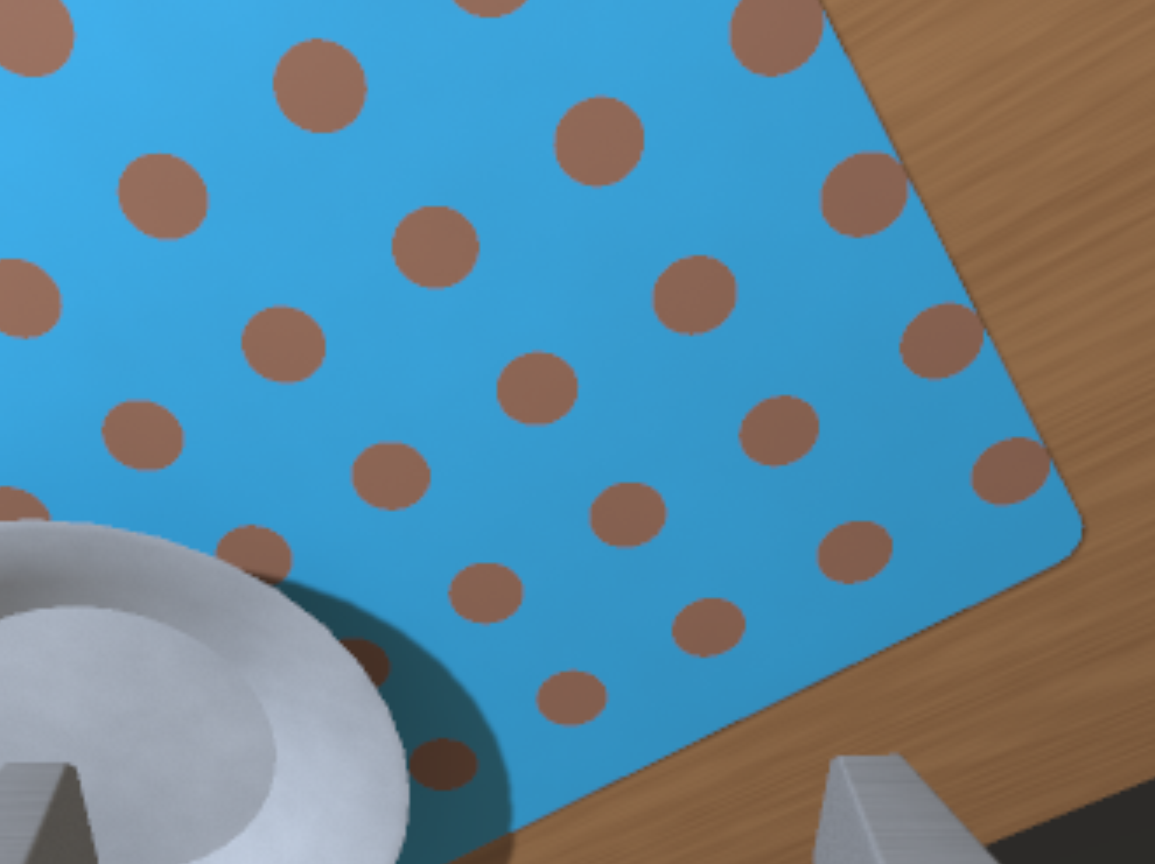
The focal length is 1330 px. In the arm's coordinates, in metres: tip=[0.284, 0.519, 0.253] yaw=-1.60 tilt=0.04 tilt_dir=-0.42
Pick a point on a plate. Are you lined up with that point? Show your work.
Plate: pixel (117, 683)
Spot straight below the gripper: (452, 230)
Gap right in the image ≈ -0.091 m
Gap up in the image ≈ -0.123 m
Image right, in the arm's axes = (cos(yaw), sin(yaw)) = (cos(-1.60), sin(-1.60)) = (-0.029, -1.000)
Image up, in the arm's axes = (-sin(yaw), cos(yaw)) = (1.000, -0.029)
Move = gap right × image right + gap up × image up = -0.091 × (-0.029, -1.000) + (-0.123) × (1.000, -0.029) = (-0.120, 0.095) m
Target = tip + move = (0.284, 0.519) + (-0.120, 0.095) = (0.164, 0.614) m
Length of the move = √((-0.120)² + 0.095²) = 0.153 m
Lined up (within 0.02 m)? 0.153 ≥ 0.02, so no
